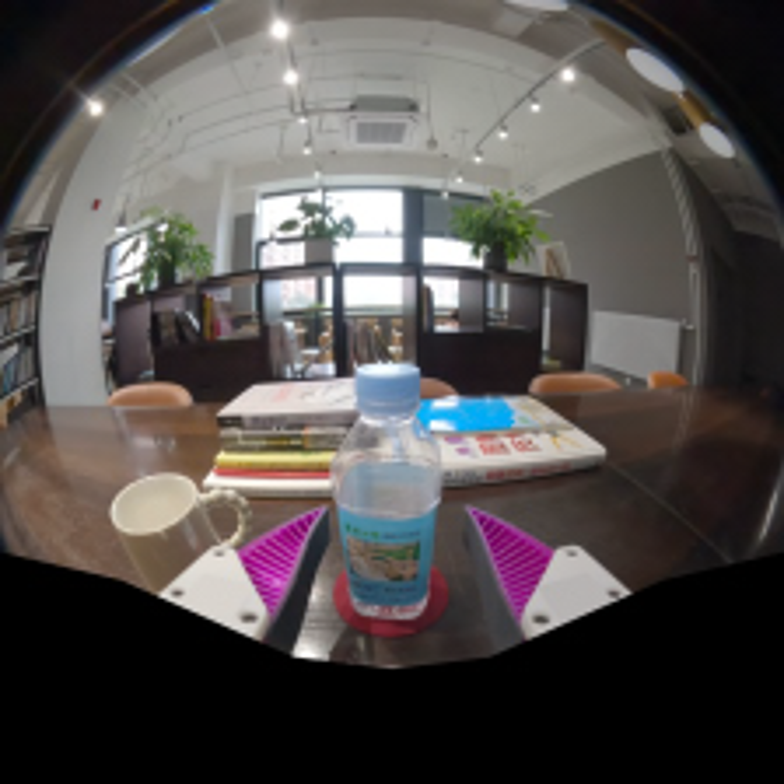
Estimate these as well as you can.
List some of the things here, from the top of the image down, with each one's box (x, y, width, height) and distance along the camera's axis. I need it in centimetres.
- green potted plant: [452, 189, 98, 81], 146.4 cm
- green potted plant: [276, 200, 81, 62], 146.6 cm
- green potted plant: [140, 206, 74, 84], 125.6 cm
- dark wooden bookshelf: [116, 262, 472, 140], 153.9 cm
- white radiator: [588, 312, 94, 66], 282.4 cm
- clear plastic water bottle: [332, 364, 109, 256], 14.0 cm
- orange chair: [528, 371, 92, 25], 83.4 cm
- book: [217, 378, 140, 52], 41.7 cm
- orange chair: [420, 378, 38, 21], 75.3 cm
- orange chair: [108, 382, 84, 24], 71.4 cm
- book: [416, 396, 154, 38], 50.5 cm
- book: [220, 427, 130, 25], 35.7 cm
- book: [438, 427, 168, 59], 35.9 cm
- book: [214, 452, 122, 20], 34.3 cm
- book: [203, 469, 129, 28], 32.1 cm
- red round coaster: [332, 567, 116, 70], 19.4 cm

